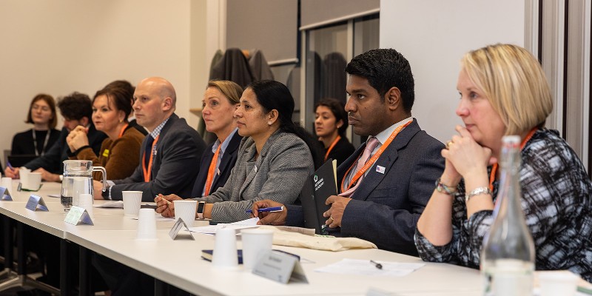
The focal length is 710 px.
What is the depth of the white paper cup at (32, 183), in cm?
484.4
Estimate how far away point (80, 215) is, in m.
2.833
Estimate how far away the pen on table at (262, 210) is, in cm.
280.1
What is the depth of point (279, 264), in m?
1.681
